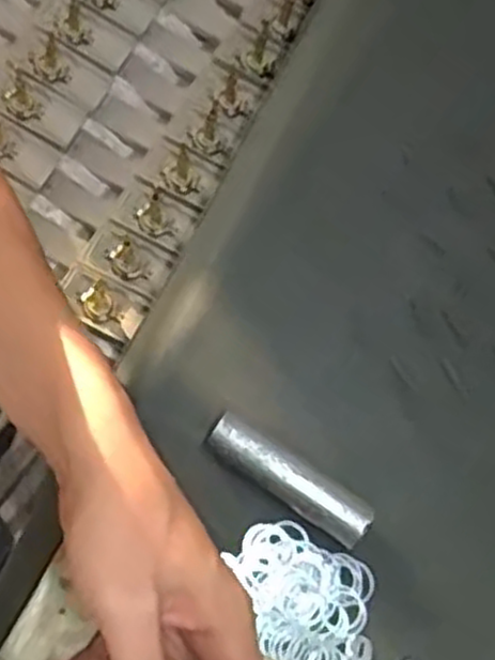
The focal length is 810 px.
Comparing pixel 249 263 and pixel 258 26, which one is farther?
pixel 258 26

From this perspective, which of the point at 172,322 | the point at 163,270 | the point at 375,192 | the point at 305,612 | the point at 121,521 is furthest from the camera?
the point at 163,270

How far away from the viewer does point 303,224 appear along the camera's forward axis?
51.3 cm

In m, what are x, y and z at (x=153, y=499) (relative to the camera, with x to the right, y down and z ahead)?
(-0.038, 0.068, 0.320)

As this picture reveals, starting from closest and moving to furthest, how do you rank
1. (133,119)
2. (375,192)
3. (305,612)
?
(305,612), (375,192), (133,119)

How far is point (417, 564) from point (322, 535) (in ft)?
0.20

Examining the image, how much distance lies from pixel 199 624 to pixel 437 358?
9.05 inches

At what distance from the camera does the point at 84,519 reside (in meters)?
0.31

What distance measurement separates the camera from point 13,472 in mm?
515

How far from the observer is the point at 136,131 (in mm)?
791

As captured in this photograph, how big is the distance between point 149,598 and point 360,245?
279mm

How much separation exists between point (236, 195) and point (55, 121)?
0.32 m

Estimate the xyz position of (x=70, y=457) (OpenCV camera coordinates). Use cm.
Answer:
(-7.5, 5.4, 33.3)

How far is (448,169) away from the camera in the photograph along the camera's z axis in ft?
1.72

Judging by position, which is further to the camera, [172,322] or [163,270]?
[163,270]

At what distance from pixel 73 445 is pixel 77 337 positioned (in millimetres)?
53

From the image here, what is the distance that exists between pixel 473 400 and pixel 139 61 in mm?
517

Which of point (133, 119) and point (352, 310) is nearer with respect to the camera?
point (352, 310)

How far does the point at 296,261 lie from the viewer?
0.50 meters

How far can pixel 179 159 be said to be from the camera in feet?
2.43

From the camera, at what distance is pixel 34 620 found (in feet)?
1.22

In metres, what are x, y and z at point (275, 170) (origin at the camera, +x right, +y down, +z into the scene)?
(0.016, -0.098, 0.526)

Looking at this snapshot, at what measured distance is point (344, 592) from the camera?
42.0 centimetres
